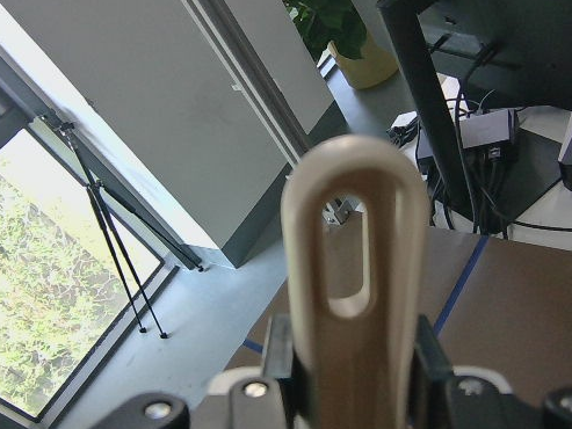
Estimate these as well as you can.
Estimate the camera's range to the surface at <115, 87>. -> 1626 millimetres
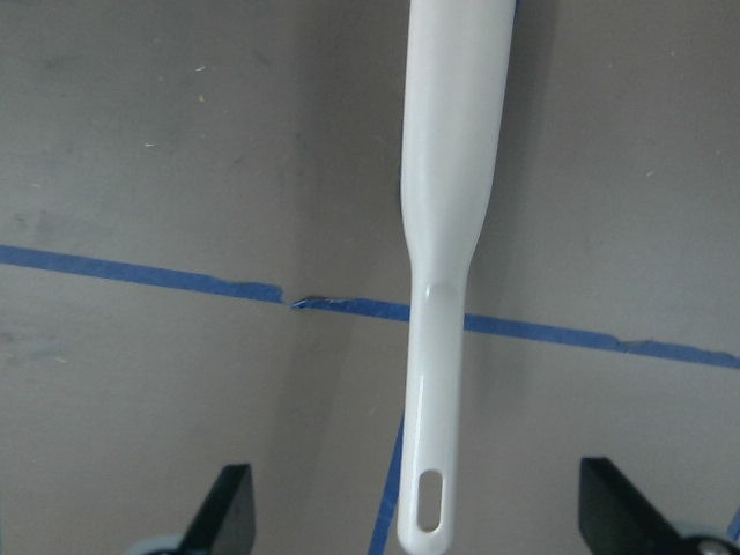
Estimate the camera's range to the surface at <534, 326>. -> 300 millimetres
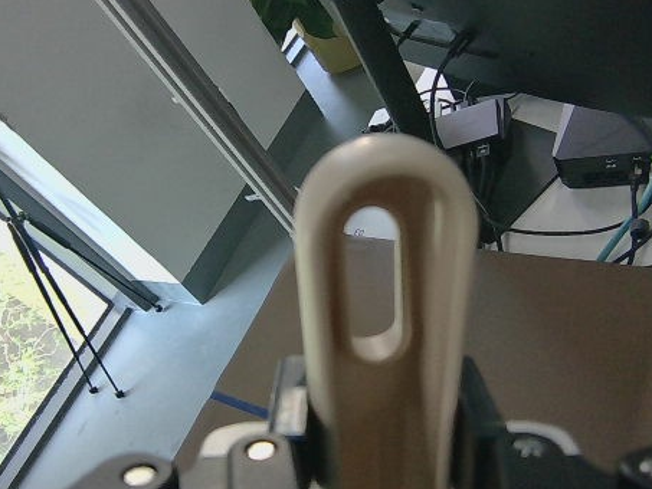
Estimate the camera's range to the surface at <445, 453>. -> 138 millimetres
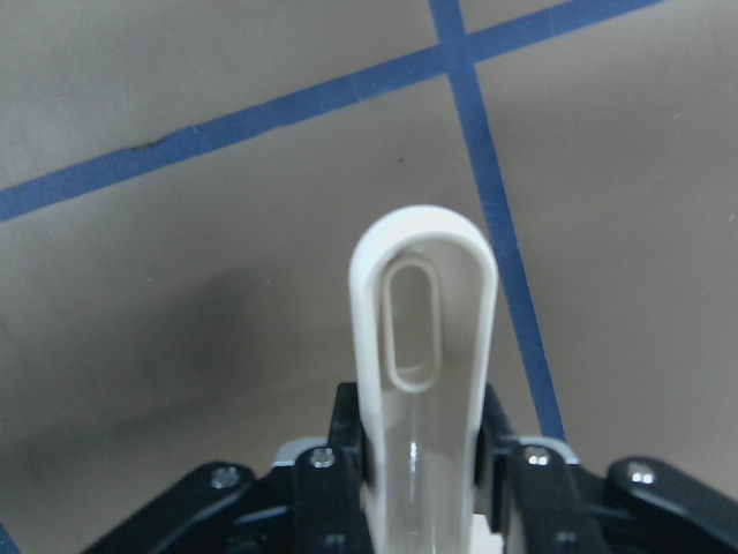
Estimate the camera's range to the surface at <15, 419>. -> 211 millimetres
